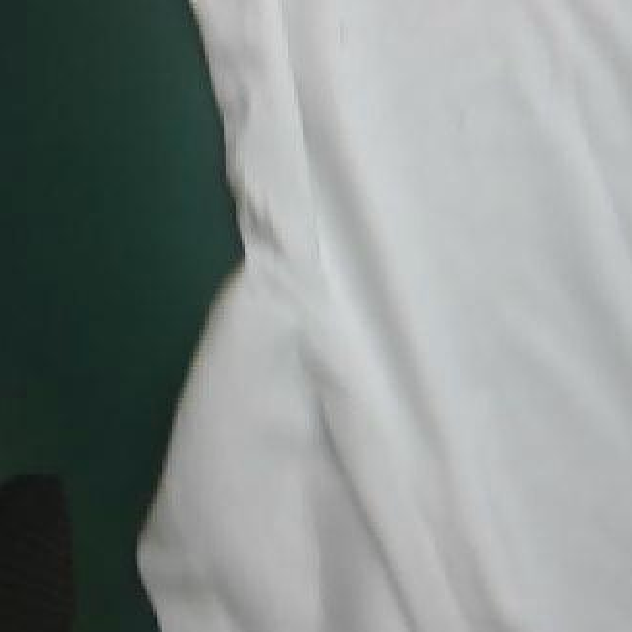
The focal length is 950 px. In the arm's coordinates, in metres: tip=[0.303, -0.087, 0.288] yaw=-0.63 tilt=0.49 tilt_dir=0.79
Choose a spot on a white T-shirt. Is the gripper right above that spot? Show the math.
White T-shirt: pixel (609, 153)
Spot straight below the gripper: (318, 455)
Error right in the picture ≈ 0.106 m
Error up in the picture ≈ 0.104 m
Picture right, in the arm's axes = (cos(yaw), sin(yaw)) = (cos(-0.63), sin(-0.63)) = (0.808, -0.589)
Picture up, in the arm's axes = (-sin(yaw), cos(yaw)) = (0.589, 0.808)
Move = error right × picture right + error up × picture up = 0.106 × (0.808, -0.589) + 0.104 × (0.589, 0.808) = (0.147, 0.022) m
Goal = tip + move = (0.303, -0.087) + (0.147, 0.022) = (0.450, -0.065) m
Length of the move = √(0.147² + 0.022²) = 0.149 m
Lined up (within 0.02 m)? 0.149 ≥ 0.02, so no
